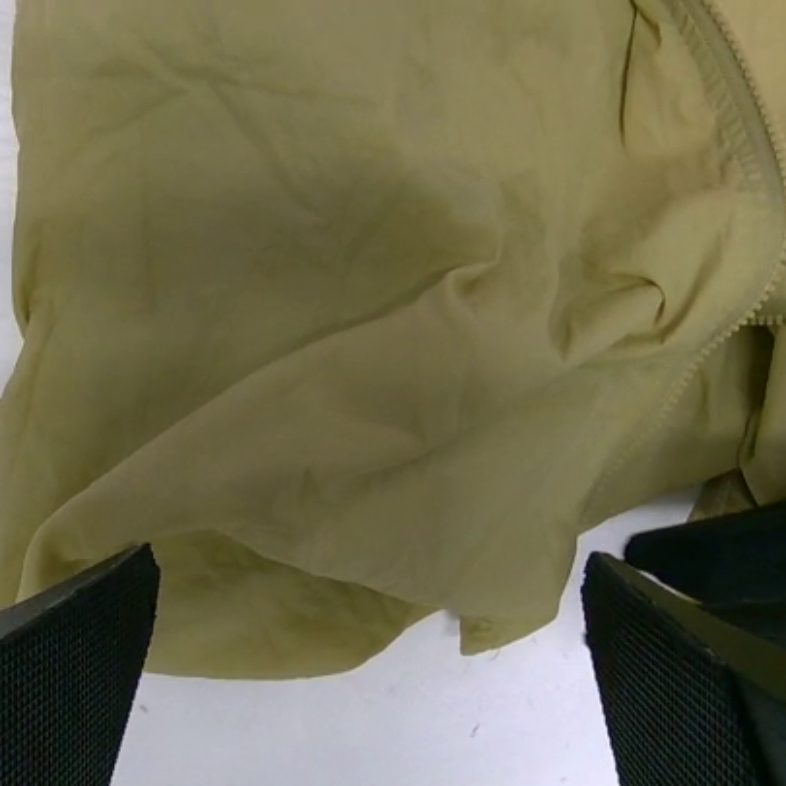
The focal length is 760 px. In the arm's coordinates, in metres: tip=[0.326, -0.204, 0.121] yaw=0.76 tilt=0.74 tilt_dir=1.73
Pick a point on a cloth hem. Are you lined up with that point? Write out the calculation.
Cloth hem: pixel (381, 573)
Spot straight below the gripper: (270, 476)
Offset right in the picture ≈ 0.032 m
Offset up in the picture ≈ -0.035 m
Picture right, in the arm's axes = (cos(yaw), sin(yaw)) = (cos(0.76), sin(0.76)) = (0.725, 0.689)
Picture up, in the arm's axes = (-sin(yaw), cos(yaw)) = (-0.689, 0.725)
Move = offset right * picture right + offset up * picture up = 0.032 * (0.725, 0.689) + (-0.035) * (-0.689, 0.725) = (0.047, -0.003) m
New position = tip + move = (0.326, -0.204) + (0.047, -0.003) = (0.373, -0.207) m
Length of the move = sqrt(0.047^2 + (-0.003)^2) = 0.047 m
Lined up (within 0.02 m)? 0.047 >= 0.02, so no
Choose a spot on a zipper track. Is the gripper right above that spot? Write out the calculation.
Zipper track: pixel (779, 195)
Spot straight below the gripper: (270, 476)
Offset right in the picture ≈ 0.175 m
Offset up in the picture ≈ 0.077 m
Picture right, in the arm's axes = (cos(yaw), sin(yaw)) = (cos(0.76), sin(0.76)) = (0.725, 0.689)
Picture up, in the arm's axes = (-sin(yaw), cos(yaw)) = (-0.689, 0.725)
Move = offset right * picture right + offset up * picture up = 0.175 * (0.725, 0.689) + 0.077 * (-0.689, 0.725) = (0.074, 0.176) m
New position = tip + move = (0.326, -0.204) + (0.074, 0.176) = (0.400, -0.028) m
Length of the move = sqrt(0.074^2 + 0.176^2) = 0.191 m
Lined up (within 0.02 m)? 0.191 >= 0.02, so no
